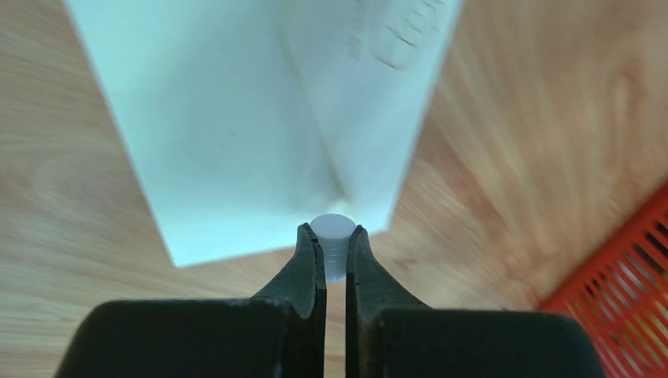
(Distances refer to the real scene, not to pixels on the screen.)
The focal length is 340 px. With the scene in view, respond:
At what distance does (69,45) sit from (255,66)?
0.047 m

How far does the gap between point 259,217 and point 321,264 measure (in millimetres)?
64

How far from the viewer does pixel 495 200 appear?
0.218m

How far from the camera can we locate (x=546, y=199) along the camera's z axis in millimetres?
242

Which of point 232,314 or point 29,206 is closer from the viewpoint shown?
point 232,314

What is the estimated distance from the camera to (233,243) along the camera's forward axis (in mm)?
163

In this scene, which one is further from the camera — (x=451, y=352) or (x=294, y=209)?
(x=294, y=209)

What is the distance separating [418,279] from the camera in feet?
0.881

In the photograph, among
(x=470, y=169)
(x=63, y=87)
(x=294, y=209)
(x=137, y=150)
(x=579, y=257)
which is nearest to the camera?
(x=63, y=87)

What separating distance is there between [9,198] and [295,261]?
98 millimetres

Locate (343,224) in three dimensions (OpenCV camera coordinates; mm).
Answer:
(1, 13, 133)

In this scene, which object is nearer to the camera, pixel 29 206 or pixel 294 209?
pixel 29 206

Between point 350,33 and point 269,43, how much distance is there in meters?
0.026

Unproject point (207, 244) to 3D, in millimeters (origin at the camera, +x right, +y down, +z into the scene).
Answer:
(-62, 24, 158)

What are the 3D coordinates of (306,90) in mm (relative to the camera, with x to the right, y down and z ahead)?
(-12, -35, 117)

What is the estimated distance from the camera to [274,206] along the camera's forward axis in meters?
0.154

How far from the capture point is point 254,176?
5.41 inches

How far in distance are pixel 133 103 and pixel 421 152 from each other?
0.383 ft

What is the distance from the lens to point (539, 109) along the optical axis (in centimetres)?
16.7

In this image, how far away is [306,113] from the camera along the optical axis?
12.4 cm

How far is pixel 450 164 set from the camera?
0.175 m

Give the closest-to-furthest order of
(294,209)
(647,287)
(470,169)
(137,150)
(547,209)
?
1. (137,150)
2. (294,209)
3. (470,169)
4. (547,209)
5. (647,287)

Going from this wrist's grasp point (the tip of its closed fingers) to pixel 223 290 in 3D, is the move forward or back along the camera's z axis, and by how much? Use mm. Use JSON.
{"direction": "forward", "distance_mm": 41}

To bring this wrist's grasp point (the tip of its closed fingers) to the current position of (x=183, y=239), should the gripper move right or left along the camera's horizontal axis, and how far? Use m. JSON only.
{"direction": "left", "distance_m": 0.068}

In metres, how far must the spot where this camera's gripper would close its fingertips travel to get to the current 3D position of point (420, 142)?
0.056

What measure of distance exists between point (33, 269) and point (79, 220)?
0.112ft

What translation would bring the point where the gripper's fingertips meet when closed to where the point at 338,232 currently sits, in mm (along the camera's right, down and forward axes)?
(1, -3, -23)
